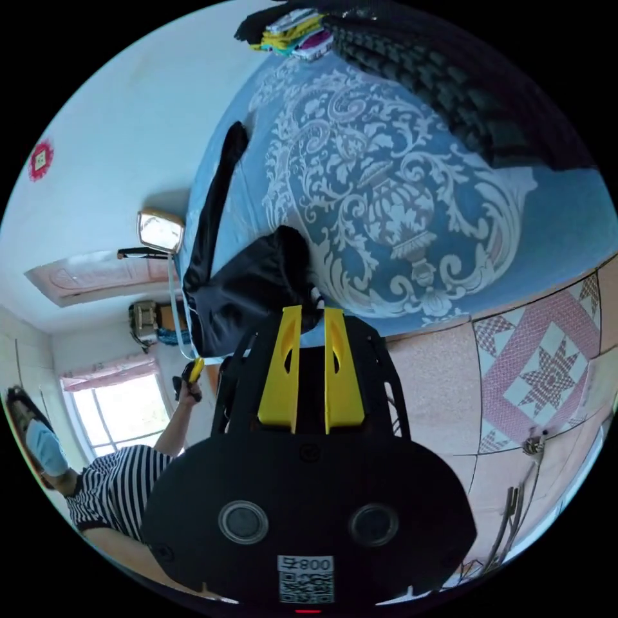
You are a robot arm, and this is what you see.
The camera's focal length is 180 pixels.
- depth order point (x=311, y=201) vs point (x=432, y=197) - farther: Point (x=311, y=201).
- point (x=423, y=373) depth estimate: 537 mm.
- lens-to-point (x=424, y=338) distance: 526 mm.
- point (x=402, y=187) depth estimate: 118 mm.
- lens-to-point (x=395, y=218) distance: 129 mm.
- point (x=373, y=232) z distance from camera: 145 mm.
